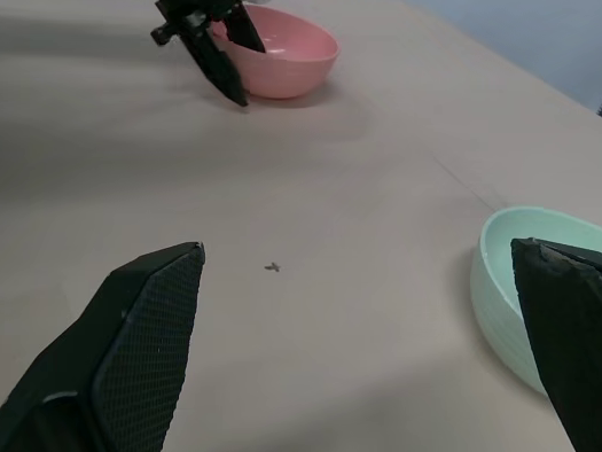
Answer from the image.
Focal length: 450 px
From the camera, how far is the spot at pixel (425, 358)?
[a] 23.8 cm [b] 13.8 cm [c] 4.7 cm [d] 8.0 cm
a
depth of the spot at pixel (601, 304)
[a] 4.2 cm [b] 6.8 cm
b
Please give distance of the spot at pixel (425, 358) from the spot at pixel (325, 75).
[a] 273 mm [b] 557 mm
a
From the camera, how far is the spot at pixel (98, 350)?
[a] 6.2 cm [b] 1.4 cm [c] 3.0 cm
a
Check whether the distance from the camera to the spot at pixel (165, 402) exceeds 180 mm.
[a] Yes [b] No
b
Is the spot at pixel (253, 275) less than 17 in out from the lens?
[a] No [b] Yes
b
